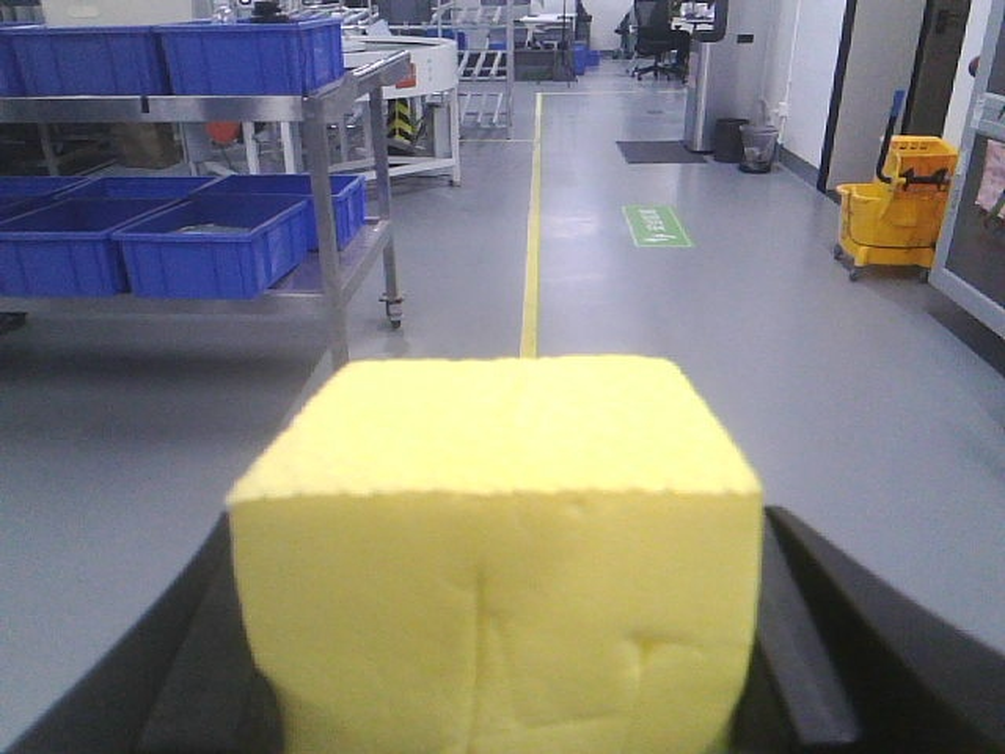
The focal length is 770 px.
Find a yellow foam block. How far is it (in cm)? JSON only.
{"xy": [501, 533], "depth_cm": 7.6}
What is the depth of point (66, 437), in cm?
207.5
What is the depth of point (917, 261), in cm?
296.1
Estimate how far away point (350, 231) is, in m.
2.39
